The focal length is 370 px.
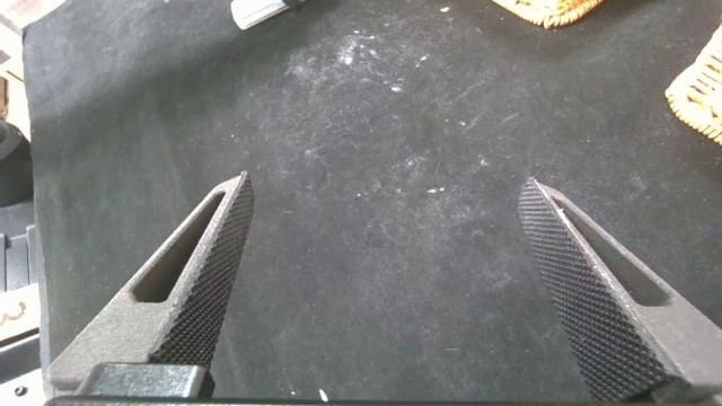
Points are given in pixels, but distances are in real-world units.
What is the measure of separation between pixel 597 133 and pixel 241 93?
11.61 inches

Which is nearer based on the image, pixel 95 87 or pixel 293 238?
pixel 293 238

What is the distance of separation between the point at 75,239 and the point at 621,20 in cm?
48.1

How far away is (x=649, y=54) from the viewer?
9.60 inches

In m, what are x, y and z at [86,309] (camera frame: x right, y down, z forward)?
(-0.220, 0.083, 0.292)

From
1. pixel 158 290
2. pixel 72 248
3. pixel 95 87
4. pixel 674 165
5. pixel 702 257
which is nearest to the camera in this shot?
pixel 158 290

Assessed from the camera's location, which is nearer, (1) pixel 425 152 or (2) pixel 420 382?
(2) pixel 420 382

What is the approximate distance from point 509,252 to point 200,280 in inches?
7.19

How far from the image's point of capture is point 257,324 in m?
0.24

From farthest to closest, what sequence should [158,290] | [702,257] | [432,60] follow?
[432,60], [702,257], [158,290]

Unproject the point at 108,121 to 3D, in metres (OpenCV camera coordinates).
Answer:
(-0.269, -0.092, 0.391)

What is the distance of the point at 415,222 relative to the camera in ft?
0.80

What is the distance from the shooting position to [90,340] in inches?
2.80

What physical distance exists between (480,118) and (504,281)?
0.385 ft

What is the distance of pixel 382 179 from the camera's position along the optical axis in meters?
0.26

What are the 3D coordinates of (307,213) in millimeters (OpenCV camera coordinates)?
(-38, 5, 271)

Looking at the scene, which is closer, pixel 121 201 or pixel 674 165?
pixel 674 165

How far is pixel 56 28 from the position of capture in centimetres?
51.9

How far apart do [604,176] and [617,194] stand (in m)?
0.01

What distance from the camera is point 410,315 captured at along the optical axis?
8.64 inches

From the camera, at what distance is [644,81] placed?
0.24 m

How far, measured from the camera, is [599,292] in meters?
0.08

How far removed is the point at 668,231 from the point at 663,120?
0.07m
